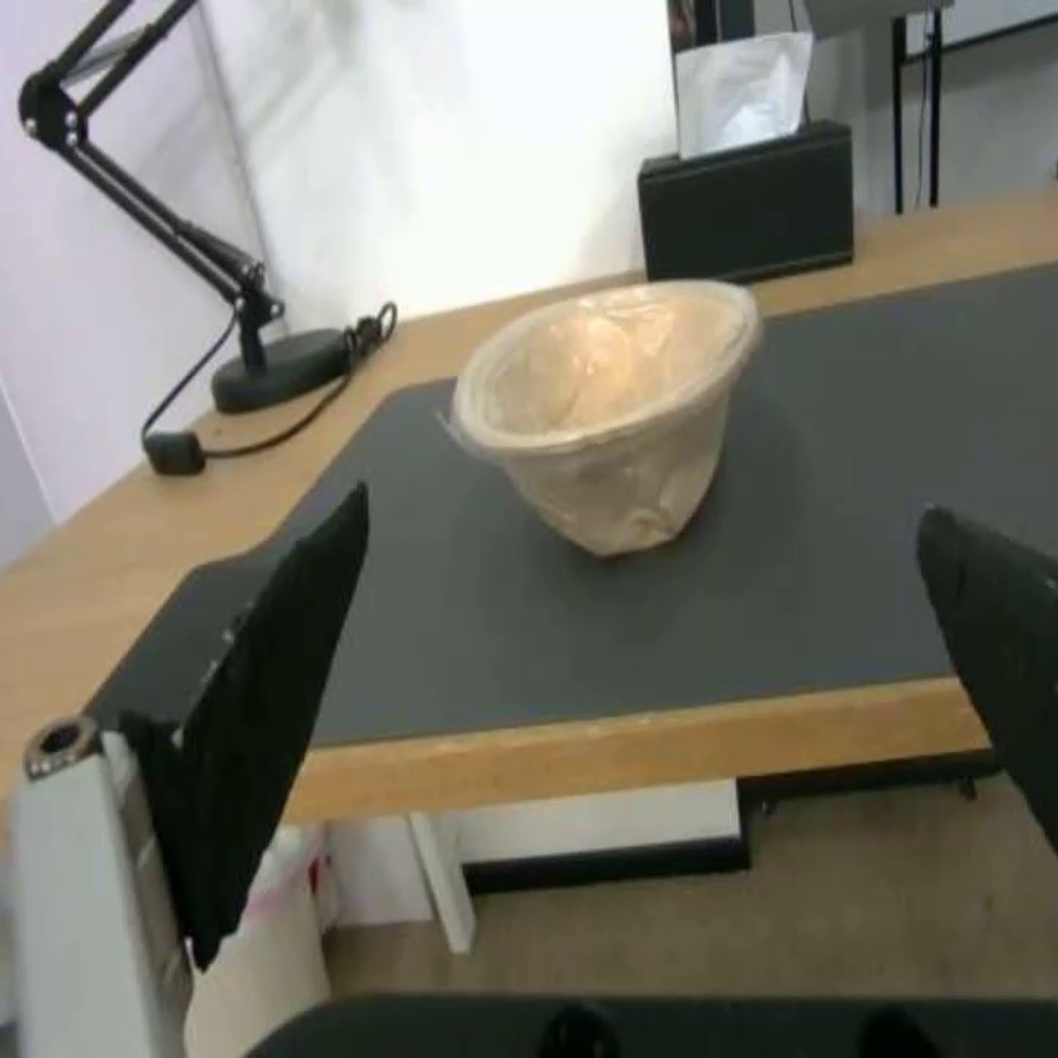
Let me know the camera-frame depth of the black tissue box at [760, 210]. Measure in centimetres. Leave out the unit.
67
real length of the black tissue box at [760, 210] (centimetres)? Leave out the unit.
20
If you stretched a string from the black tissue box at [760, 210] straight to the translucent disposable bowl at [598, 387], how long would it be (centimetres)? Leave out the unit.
34
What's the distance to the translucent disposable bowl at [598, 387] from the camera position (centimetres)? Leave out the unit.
42
